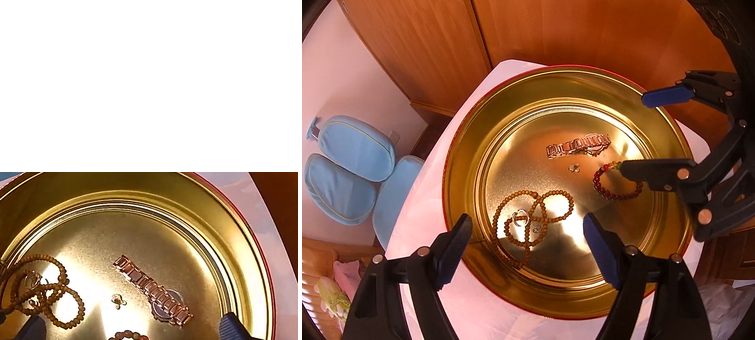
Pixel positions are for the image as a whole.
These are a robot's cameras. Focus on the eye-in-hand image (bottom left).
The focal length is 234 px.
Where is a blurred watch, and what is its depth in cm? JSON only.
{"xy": [158, 298], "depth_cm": 21.2}
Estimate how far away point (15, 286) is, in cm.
23.5
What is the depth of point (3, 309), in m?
0.225
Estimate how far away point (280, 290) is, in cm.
20.4
